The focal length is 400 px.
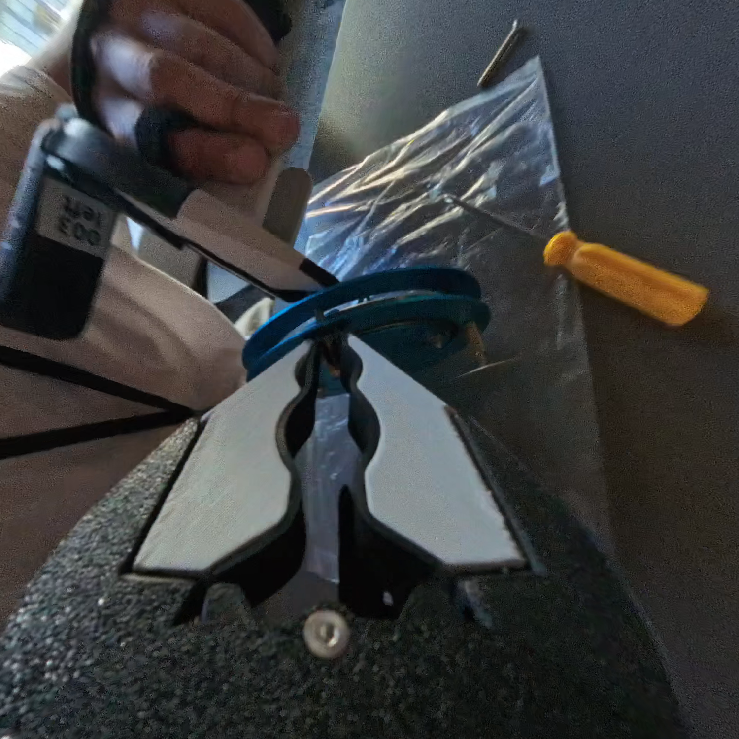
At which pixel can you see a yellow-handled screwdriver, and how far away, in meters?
(626, 278), 0.195 meters

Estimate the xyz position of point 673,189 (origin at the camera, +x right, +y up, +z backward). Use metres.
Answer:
(0.140, 0.084, -0.205)

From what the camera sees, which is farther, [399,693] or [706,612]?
[706,612]

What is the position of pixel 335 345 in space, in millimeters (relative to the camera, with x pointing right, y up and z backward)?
(-14, 8, -147)

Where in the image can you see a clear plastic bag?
(448,194)

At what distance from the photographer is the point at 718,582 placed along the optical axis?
0.555 feet

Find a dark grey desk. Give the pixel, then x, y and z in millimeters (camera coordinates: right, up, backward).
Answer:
[678, 61], at (148, 150, -215)

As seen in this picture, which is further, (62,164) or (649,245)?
(649,245)

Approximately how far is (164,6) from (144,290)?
0.947 feet

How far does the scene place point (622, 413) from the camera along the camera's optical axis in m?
0.196

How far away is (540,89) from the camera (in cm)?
24.8

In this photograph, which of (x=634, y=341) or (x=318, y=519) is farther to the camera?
(x=318, y=519)

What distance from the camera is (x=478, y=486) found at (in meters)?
0.079

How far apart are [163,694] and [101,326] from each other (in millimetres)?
381

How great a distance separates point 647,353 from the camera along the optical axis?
19.7cm

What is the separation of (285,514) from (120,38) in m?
0.205

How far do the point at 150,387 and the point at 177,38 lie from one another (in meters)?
0.292

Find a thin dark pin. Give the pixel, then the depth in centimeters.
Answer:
[499, 54], 26.5 centimeters

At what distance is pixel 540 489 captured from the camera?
7.9cm

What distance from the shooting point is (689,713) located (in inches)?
6.47

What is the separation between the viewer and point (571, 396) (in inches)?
8.17
